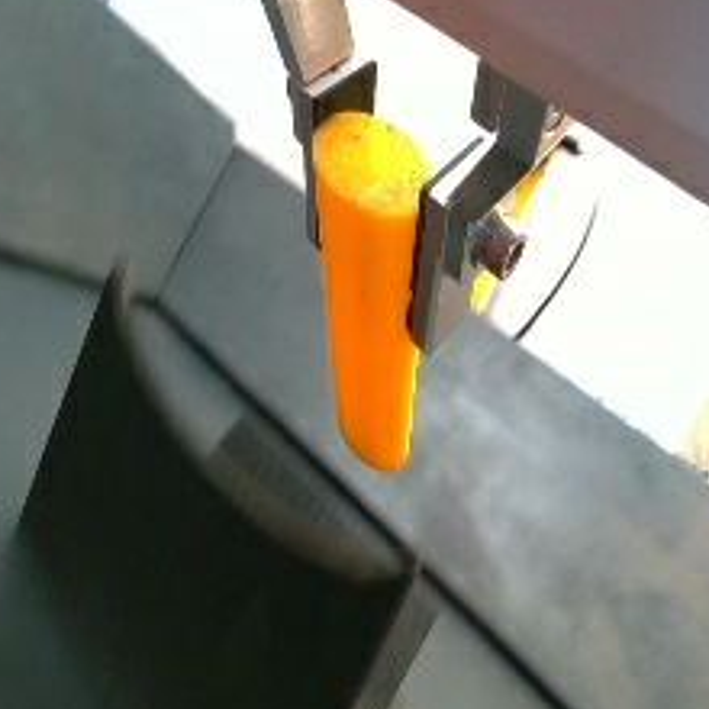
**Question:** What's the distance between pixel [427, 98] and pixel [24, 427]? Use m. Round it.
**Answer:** About 0.53 metres.

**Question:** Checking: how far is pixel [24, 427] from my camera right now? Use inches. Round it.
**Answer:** About 8 inches.

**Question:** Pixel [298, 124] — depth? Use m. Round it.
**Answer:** About 0.13 metres.

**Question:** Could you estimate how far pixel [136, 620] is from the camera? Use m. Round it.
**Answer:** About 0.15 metres.

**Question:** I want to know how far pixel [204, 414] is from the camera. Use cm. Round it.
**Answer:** About 34 centimetres.

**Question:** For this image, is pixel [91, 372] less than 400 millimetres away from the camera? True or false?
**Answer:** True.

